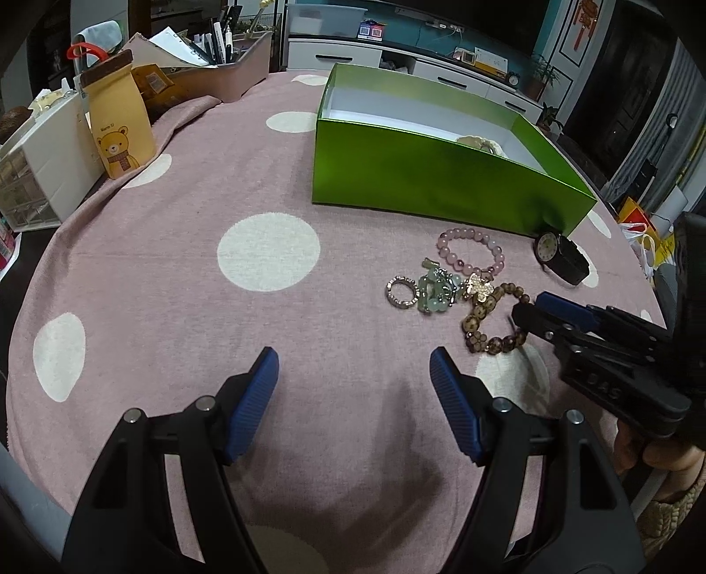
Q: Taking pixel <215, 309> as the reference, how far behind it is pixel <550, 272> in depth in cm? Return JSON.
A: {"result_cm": 6.6}
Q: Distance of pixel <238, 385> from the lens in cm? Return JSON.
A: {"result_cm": 8.5}
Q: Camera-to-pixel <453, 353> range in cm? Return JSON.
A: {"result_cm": 15.6}
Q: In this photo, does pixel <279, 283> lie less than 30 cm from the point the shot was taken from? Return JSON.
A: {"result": true}
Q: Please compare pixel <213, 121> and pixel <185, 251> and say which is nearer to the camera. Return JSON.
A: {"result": "pixel <185, 251>"}
